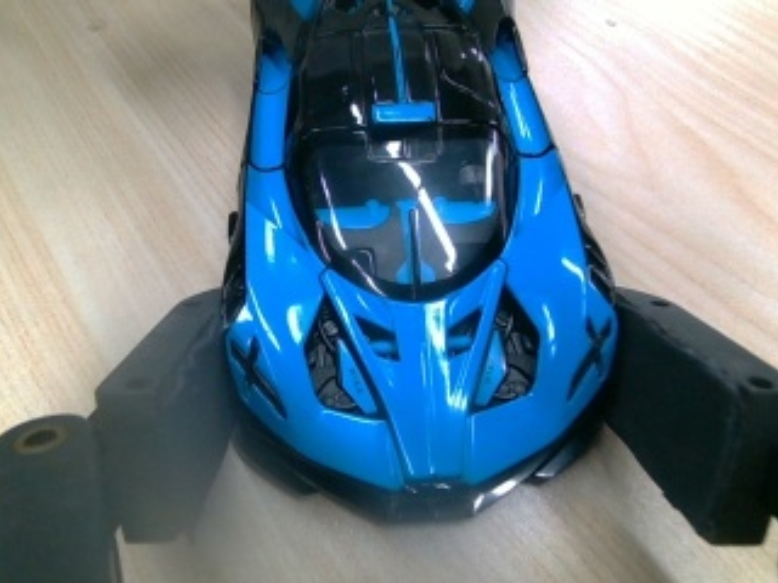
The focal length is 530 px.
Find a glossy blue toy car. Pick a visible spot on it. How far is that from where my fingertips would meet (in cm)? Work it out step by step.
Where the fingertips would meet: at (412, 321), depth ≈ 11.2 cm
Glossy blue toy car: at (419, 314), depth ≈ 7.8 cm
Ahead = object depth − fingertip depth = 7.8 − 11.2 = -3.4 cm
Right of the fingertips ≈ -0.2 cm
Down from the fingertips ≈ -0.3 cm
Distance = √(ahead² + right² + down²) = √((-3.4)² + (-0.2)² + (-0.3)²) = 3.4 cm
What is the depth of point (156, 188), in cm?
13.2
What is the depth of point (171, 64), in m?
0.157
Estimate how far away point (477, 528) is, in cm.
9.2
